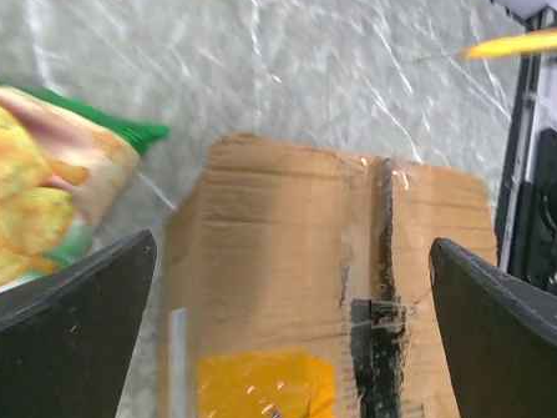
What's the length of the vector from the surface at (481, 130) to the surface at (236, 120) (centimeters)? Answer in JSON.
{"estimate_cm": 29.0}
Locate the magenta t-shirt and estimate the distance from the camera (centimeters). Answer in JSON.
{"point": null, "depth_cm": null}
Give the pixel coordinates of the orange sticker. Answer in JSON.
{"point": [268, 412]}
